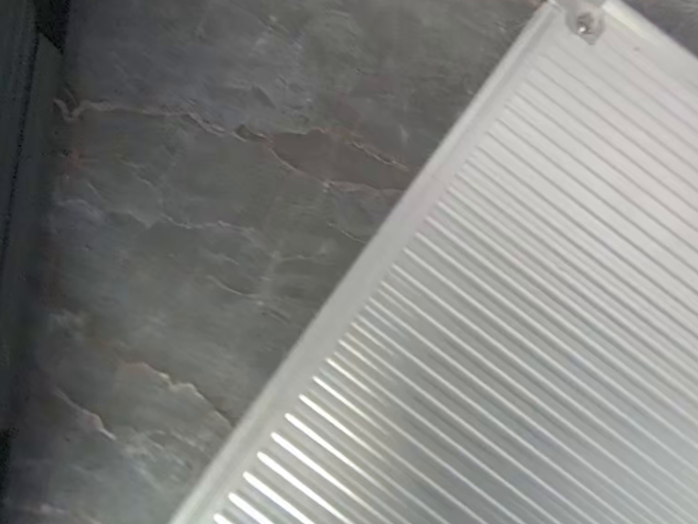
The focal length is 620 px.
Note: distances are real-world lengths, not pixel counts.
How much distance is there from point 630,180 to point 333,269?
0.118 m

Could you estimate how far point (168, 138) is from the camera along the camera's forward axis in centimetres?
23.6

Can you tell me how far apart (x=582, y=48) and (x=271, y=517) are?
19.8 cm

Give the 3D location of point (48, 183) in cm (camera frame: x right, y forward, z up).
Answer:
(-9.6, 23.1, 2.5)

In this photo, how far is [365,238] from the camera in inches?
8.87

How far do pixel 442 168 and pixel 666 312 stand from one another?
0.099 meters

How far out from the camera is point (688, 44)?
0.233 meters

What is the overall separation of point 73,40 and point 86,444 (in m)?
0.131

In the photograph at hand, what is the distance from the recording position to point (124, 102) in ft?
0.786

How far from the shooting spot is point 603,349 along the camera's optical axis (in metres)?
0.212

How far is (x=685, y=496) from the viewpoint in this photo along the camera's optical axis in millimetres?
201

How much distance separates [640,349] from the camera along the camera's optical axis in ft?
0.694

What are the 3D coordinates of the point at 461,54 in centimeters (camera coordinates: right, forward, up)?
(4.6, 23.7, 7.7)

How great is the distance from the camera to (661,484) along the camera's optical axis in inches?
7.96

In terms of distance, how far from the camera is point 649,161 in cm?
22.5

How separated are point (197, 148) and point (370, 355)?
92mm

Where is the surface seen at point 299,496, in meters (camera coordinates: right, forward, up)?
(-0.013, 0.210, -0.070)

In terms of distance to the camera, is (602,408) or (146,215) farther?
(146,215)

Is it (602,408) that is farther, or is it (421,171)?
(421,171)

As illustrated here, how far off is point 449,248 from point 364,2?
9.8 cm

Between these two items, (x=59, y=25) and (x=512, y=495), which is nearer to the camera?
(x=512, y=495)
